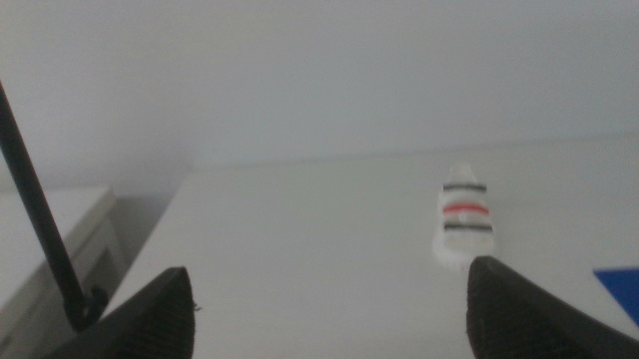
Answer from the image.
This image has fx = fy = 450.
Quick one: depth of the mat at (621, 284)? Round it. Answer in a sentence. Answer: The distance from the camera to the mat at (621, 284) is 14 in.
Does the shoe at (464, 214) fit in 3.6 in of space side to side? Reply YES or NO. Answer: YES
